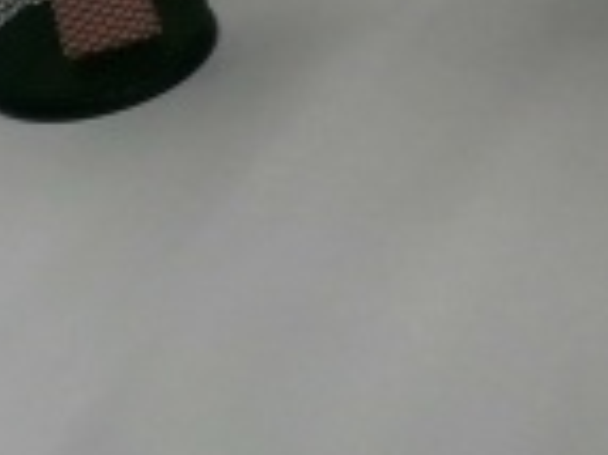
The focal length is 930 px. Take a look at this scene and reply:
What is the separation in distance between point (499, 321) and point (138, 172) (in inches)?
4.43

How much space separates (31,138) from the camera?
0.279 meters

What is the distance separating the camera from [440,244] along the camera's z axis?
0.220 m

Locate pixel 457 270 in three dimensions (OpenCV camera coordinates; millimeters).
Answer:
(34, 10, 212)

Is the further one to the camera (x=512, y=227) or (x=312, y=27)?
(x=312, y=27)

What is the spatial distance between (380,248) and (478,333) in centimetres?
3.5

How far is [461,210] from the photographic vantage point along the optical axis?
0.229 meters

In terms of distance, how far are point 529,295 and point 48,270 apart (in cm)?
11.6

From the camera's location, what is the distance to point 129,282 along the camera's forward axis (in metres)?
0.223

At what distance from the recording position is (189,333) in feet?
0.677

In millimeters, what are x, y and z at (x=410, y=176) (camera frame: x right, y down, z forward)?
(27, -13, 242)

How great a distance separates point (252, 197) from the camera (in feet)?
0.798

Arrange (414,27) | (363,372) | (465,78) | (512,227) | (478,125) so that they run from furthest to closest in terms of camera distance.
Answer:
(414,27), (465,78), (478,125), (512,227), (363,372)

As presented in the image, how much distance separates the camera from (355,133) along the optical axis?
26.0cm

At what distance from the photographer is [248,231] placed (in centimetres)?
23.2

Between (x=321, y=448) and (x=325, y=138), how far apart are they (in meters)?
0.107

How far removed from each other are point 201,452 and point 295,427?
1.9 cm

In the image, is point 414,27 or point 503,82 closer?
point 503,82

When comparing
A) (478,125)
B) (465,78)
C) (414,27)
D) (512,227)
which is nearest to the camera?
(512,227)

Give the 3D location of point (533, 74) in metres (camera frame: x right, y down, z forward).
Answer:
(0.066, -0.044, 0.273)

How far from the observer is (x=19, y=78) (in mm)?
282

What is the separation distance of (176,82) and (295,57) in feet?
0.128

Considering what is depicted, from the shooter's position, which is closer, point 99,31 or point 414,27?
point 99,31
